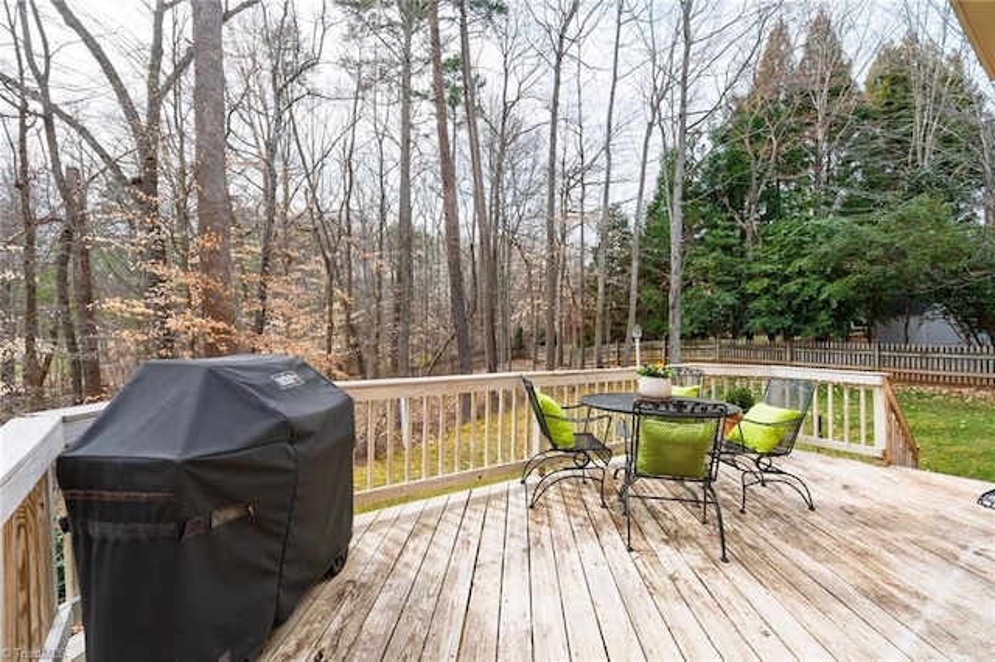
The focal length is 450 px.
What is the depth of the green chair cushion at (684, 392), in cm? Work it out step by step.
Edges: (671, 391), (700, 391)
True size ~ 25.4 cm
Size in the image = 700 - 671 = 29 px
Depth = focal length * true size / size in the image = 450 * 25.4 / 29 = 394.1 cm
